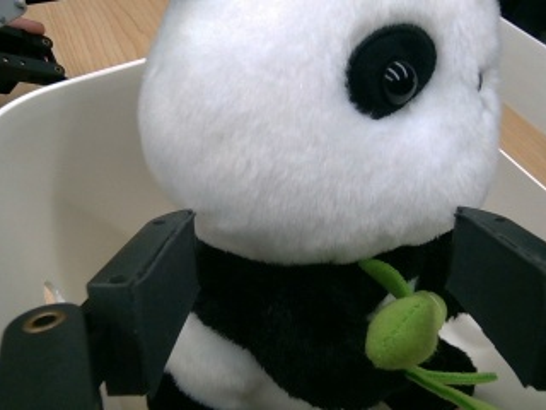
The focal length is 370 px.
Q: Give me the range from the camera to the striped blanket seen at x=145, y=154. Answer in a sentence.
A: This photo doesn't show any striped blanket.
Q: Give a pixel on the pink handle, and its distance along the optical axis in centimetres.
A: I don't see a pink handle.
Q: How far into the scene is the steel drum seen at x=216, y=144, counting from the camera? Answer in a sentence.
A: I don't see any steel drum in this image.
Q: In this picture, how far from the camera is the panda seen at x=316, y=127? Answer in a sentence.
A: Relative to the camera, the panda seen at x=316, y=127 sits at a depth of 8.5 centimetres.
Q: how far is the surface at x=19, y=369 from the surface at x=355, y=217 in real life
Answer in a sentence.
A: A string stretched from the surface at x=355, y=217 to the surface at x=19, y=369 would measure 7.0 centimetres.
